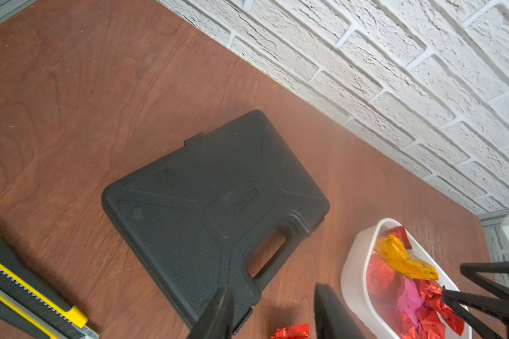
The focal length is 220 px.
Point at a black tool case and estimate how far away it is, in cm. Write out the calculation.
Pixel: (195, 209)
Opposite edges: (151, 275), (301, 164)
Apparent size = √((301 − 151)² + (275 − 164)²) = 187 px
Real size ≈ 22.4 cm
Depth = focal length × real size / apparent size = 220 × 22.4 / 187 = 26.4 cm
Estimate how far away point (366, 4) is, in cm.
37.0
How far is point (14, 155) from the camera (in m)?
0.246
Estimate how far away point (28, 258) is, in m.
0.222
